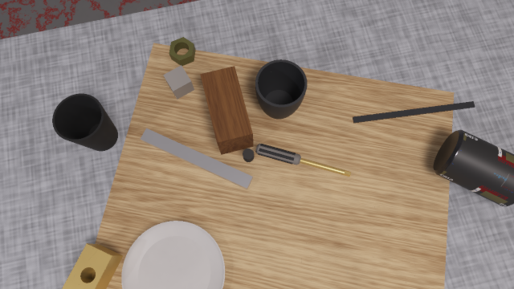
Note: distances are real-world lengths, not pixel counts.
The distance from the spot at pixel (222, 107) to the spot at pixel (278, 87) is 12 centimetres.
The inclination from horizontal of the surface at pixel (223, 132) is 0 deg.
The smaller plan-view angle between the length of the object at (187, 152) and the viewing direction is 64 deg.
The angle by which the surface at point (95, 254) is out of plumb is 90 deg.
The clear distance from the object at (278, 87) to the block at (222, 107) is 2 centimetres.
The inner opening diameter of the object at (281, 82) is 7 centimetres.
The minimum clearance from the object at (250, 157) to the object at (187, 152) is 2 centimetres.
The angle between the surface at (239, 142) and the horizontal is 90 deg.
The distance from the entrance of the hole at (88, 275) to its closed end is 4 centimetres.
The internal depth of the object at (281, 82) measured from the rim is 8 centimetres.
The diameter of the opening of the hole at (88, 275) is 2 centimetres.
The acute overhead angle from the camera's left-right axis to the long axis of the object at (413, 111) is 8 deg.
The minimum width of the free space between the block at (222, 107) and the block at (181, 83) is 2 centimetres.
